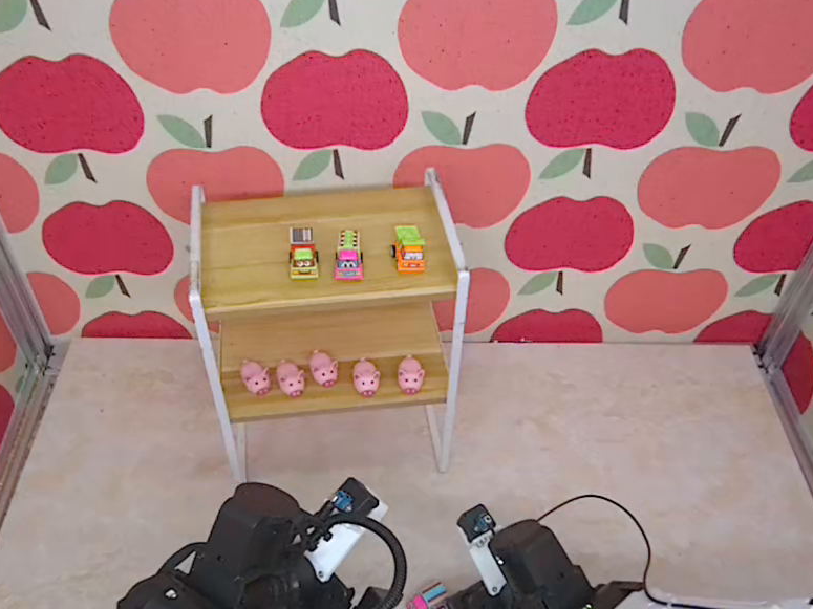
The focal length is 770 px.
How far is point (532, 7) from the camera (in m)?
0.895
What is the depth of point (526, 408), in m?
1.159
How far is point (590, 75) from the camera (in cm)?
95.4
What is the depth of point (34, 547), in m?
1.012
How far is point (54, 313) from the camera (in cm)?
122.5
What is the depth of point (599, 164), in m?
1.041
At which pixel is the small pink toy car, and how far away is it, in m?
(349, 267), 0.821 m
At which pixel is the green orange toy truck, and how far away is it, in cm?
(408, 252), 83.1 cm
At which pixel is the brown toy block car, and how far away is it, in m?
(304, 257), 0.825 m
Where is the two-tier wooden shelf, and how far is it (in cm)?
(308, 308), 81.6 cm
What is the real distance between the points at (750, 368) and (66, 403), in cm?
107.8
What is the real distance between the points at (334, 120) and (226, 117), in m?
0.139
